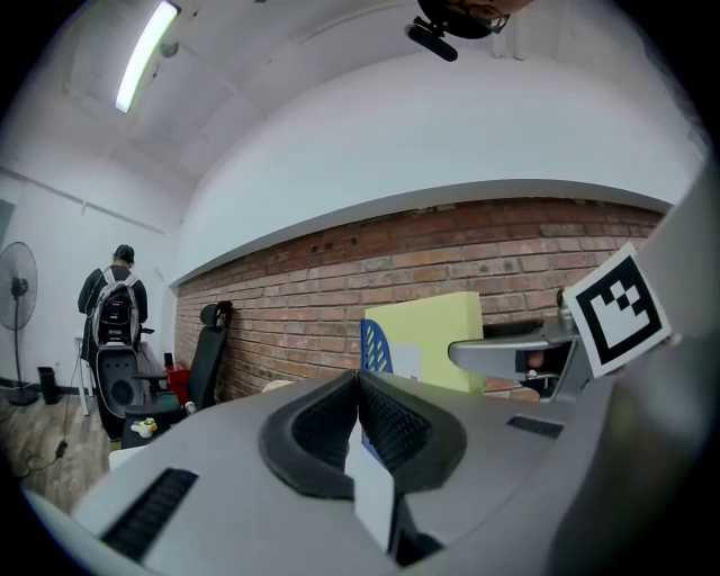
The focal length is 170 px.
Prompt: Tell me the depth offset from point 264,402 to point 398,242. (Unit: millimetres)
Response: 526

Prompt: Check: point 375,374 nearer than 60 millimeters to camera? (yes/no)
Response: no

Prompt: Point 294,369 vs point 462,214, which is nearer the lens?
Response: point 462,214

